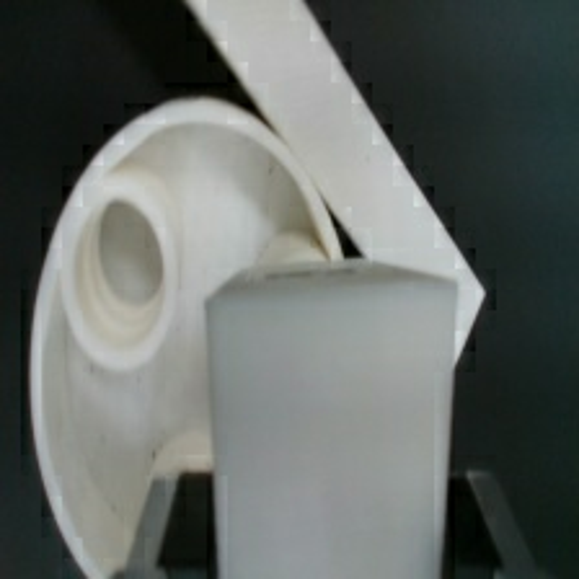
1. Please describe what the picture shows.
A gripper holds a pale, flat-sided block above a white rimmed part and a white strip, all against a dark surface.
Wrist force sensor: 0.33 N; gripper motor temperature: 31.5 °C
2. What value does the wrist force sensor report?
0.33 N
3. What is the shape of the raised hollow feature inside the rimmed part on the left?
It is ring-shaped, with a round opening in its centre.
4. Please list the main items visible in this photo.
Round rimmed part, flat-sided block, long strip, gripper fingers
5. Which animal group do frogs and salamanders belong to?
Frogs and salamanders are amphibians.
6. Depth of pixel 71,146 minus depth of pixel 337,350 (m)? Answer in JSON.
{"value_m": 0.07}
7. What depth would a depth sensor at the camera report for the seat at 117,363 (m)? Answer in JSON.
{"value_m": 0.12}
